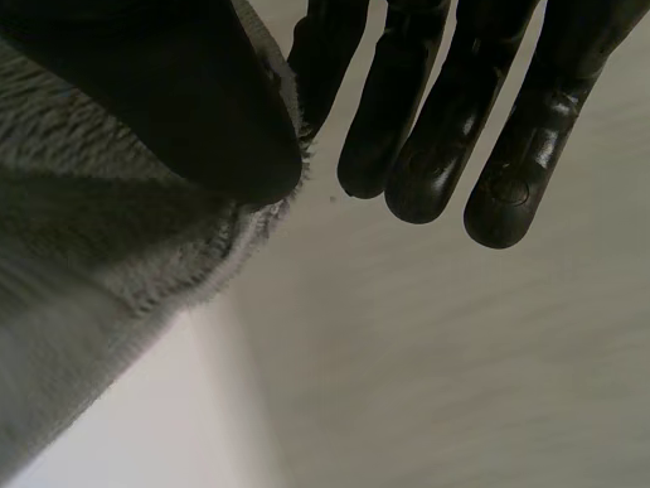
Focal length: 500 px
Query: i need the depth for the point at (x=316, y=267)
Tell me briefly.
Result: Close to 619 mm.
Query: camera to the point at (x=485, y=365) distance pls
Tell me briefly.
Result: 561 mm, roughly.
Query: Tell me how far it is between the point at (x=364, y=288) and the point at (x=485, y=365). Tell me briefly.
Result: Estimated: 164 mm.
Query: Along the viewing direction, how far away is the point at (x=364, y=288)? Tell me briefly.
Result: Around 601 mm.
Query: Please give distance of the point at (x=316, y=267) from the point at (x=559, y=191). Tell me briefly.
Result: roughly 293 mm
